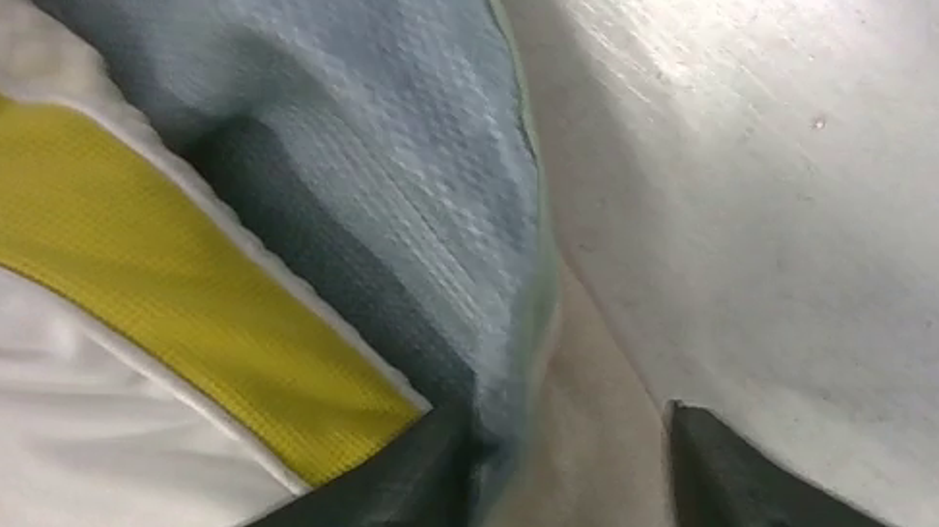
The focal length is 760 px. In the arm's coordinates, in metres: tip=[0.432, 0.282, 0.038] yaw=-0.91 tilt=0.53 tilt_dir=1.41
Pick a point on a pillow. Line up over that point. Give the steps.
Pillow: pixel (157, 383)
Spot straight below the gripper: (587, 367)
Offset right in the image: about -0.063 m
Offset up in the image: about 0.012 m, ignoring height (the point only appears below the landing spot because of the viewpoint)
Image right, in the arm's axes = (cos(yaw), sin(yaw)) = (cos(-0.91), sin(-0.91)) = (0.614, -0.790)
Image up, in the arm's axes = (-sin(yaw), cos(yaw)) = (0.790, 0.614)
Move = offset right * image right + offset up * image up = -0.063 * (0.614, -0.790) + 0.012 * (0.790, 0.614) = (-0.029, 0.057) m
New position = tip + move = (0.432, 0.282) + (-0.029, 0.057) = (0.403, 0.339) m
Length of the move = sqrt((-0.029)^2 + 0.057^2) = 0.064 m
Already lined up (within 0.02 m)? 0.064 >= 0.02, so no
